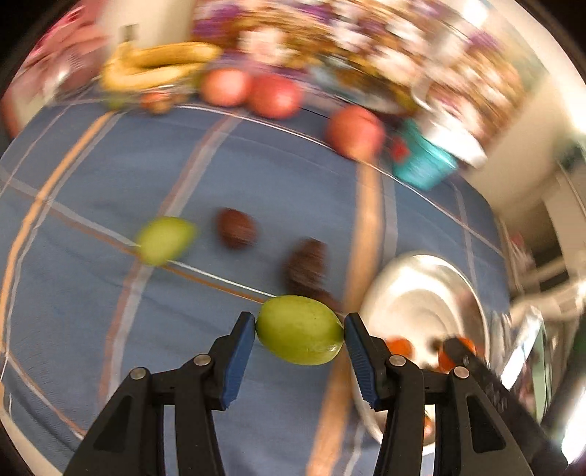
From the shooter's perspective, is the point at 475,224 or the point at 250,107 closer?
the point at 250,107

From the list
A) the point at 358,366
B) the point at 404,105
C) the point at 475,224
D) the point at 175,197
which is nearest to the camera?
the point at 358,366

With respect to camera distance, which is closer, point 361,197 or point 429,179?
point 361,197

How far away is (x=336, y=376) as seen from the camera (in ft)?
0.60

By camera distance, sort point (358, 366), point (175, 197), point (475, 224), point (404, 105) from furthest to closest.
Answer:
point (475, 224), point (404, 105), point (175, 197), point (358, 366)

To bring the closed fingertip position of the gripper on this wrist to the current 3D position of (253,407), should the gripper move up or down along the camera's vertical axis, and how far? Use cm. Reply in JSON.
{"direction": "down", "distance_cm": 9.0}

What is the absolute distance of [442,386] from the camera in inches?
2.41

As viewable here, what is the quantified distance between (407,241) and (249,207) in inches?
7.50

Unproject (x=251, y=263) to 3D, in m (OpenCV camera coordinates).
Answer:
(-0.041, 0.006, 0.200)

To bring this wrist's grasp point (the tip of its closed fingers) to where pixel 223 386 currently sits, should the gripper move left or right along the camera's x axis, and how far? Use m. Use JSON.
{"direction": "left", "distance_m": 0.025}

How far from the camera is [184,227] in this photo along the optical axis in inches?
6.69

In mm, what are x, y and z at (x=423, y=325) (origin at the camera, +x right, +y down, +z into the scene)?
(151, 82, 230)

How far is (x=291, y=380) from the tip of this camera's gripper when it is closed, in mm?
83

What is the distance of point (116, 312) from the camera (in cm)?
14.7

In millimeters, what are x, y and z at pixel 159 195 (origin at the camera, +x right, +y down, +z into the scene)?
(-142, -63, 196)

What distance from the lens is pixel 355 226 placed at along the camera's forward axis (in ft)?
0.79

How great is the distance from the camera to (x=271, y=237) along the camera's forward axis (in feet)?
0.70

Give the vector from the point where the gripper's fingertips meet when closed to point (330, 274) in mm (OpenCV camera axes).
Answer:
(33, -18, 87)

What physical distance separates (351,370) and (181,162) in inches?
11.13

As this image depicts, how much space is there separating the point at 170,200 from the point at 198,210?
0.04 meters

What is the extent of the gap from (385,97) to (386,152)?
0.10 meters

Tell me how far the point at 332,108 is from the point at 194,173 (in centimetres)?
24.8

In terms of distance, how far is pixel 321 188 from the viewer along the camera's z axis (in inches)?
9.81

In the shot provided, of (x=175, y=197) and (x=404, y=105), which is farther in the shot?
(x=404, y=105)

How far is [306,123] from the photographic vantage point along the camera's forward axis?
300mm

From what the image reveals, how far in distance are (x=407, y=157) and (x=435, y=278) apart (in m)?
0.18

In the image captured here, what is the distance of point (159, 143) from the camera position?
21.6cm
